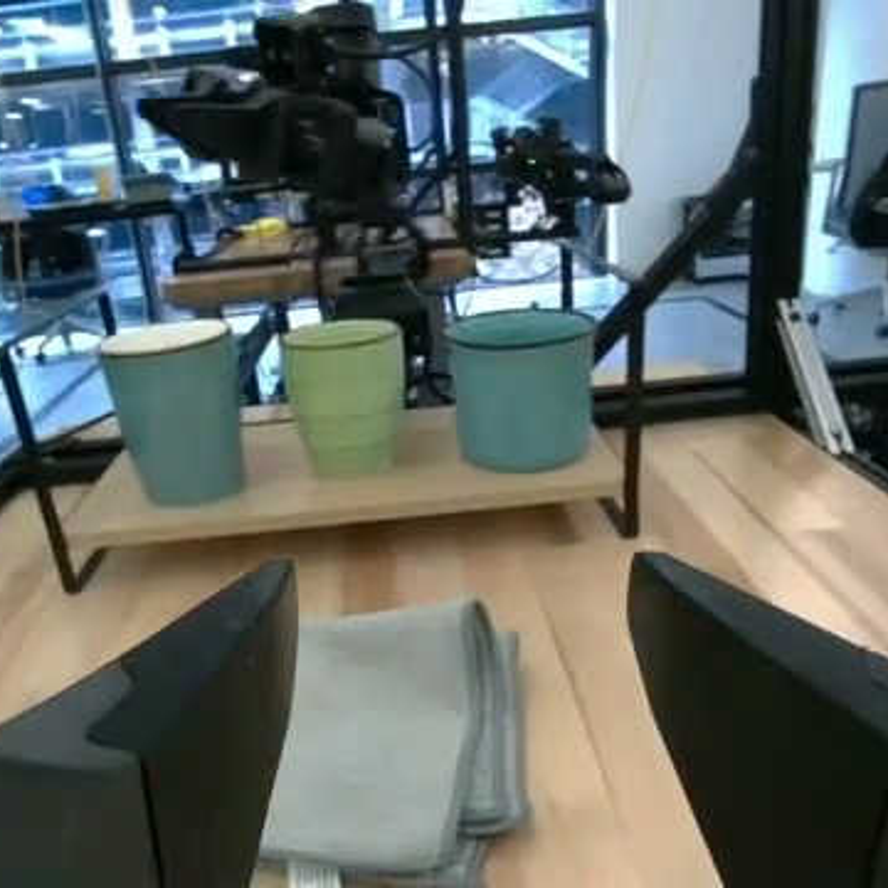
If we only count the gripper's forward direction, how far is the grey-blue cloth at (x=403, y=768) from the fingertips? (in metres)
0.191 metres.
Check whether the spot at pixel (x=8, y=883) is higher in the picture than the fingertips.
No.
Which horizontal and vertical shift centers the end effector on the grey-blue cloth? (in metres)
Left 0.003 metres, down 0.200 metres.
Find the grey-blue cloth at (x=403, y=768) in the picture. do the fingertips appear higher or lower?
Higher.
